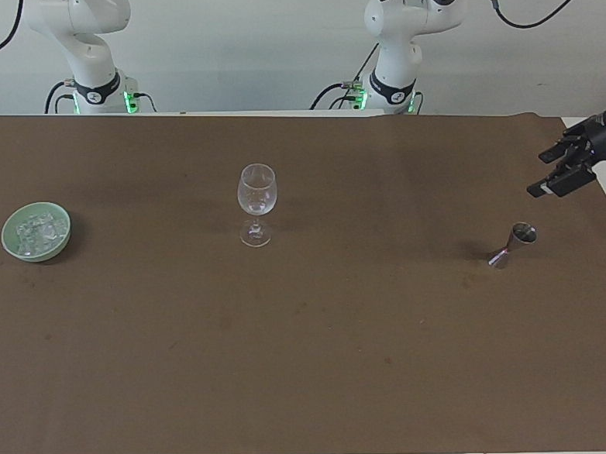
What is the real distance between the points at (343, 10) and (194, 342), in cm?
132.2
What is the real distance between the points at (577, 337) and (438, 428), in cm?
35.5
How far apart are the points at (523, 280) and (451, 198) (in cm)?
23.0
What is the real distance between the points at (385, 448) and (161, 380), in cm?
39.9
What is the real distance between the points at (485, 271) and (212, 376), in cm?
59.9
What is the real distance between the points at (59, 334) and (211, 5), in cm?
123.5
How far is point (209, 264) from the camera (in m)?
0.991
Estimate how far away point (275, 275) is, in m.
0.980
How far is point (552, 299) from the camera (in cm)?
96.0
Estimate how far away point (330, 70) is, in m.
1.918
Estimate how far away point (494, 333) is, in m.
0.912
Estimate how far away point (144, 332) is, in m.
0.904
